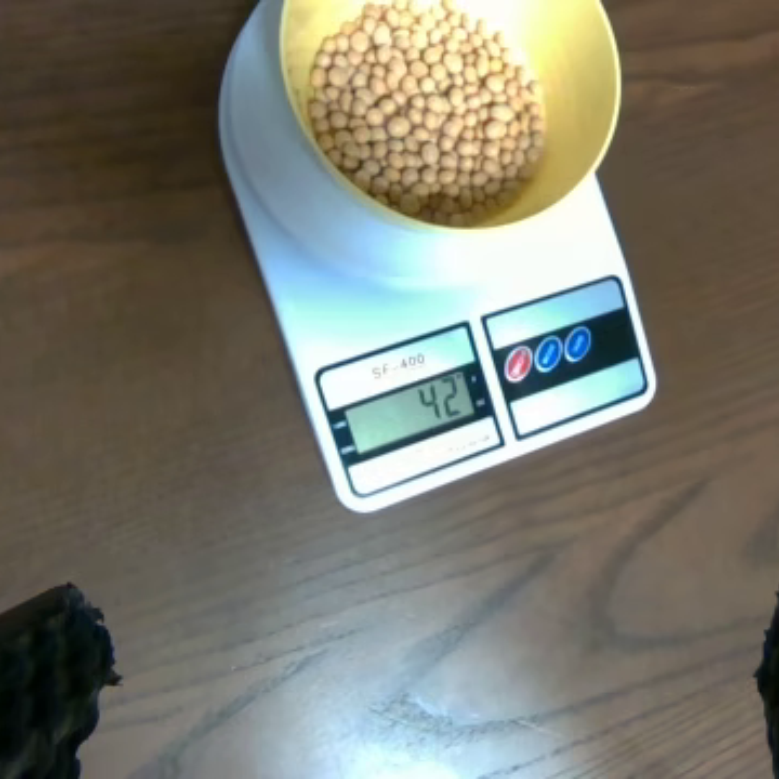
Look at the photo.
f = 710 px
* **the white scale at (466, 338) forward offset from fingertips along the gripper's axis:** 0.20m
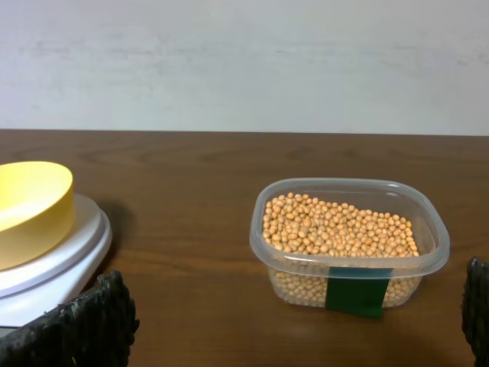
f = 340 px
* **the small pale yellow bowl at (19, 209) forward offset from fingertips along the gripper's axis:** 0.21m
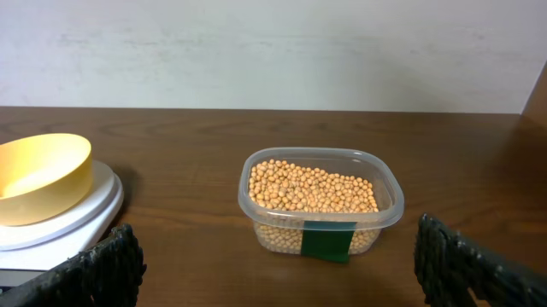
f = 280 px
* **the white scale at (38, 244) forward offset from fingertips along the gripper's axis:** 0.13m
